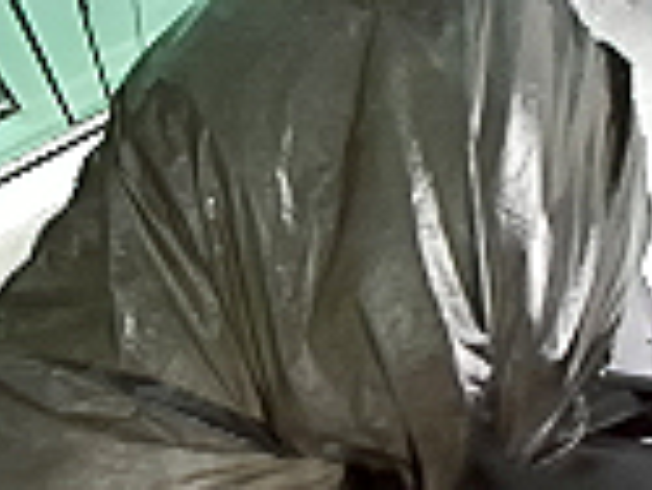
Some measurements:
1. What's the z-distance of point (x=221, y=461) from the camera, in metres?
Roughly 0.143m from the viewpoint.
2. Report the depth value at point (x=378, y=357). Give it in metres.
Around 0.125m.
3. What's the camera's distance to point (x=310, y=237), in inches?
Looks like 5.2in.
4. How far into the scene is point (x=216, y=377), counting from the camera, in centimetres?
Somewhere near 14.1cm.
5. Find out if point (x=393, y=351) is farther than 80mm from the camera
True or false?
true
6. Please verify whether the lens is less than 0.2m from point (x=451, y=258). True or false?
true
